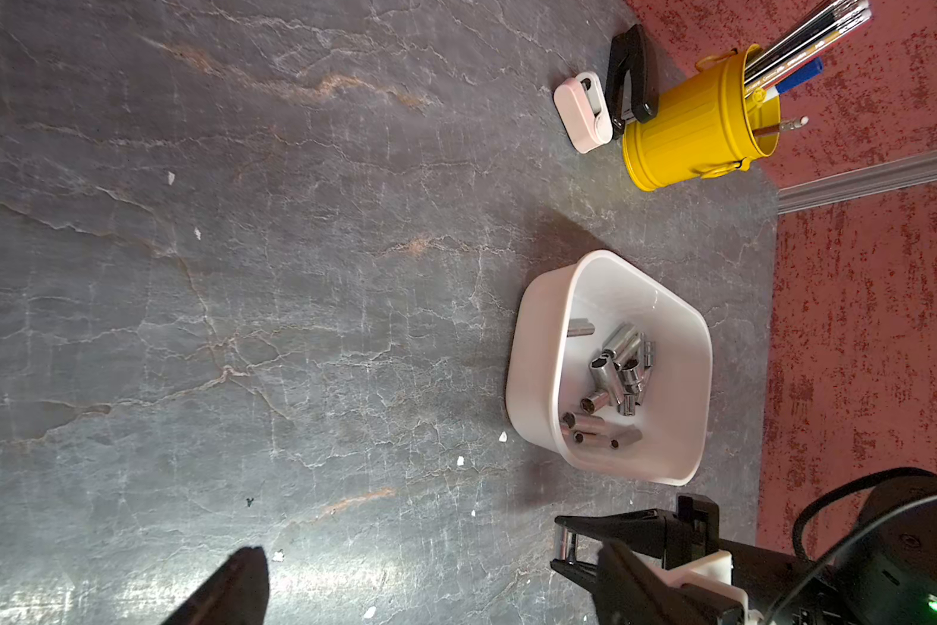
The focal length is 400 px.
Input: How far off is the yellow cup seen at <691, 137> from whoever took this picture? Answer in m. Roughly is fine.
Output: 0.40 m
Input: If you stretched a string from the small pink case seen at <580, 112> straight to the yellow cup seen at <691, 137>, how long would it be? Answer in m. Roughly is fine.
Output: 0.12 m
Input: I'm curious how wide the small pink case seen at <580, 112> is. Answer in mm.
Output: 44 mm
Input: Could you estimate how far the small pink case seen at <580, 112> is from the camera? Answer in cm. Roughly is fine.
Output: 37 cm
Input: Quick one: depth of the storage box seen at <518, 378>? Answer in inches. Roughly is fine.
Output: 13 in
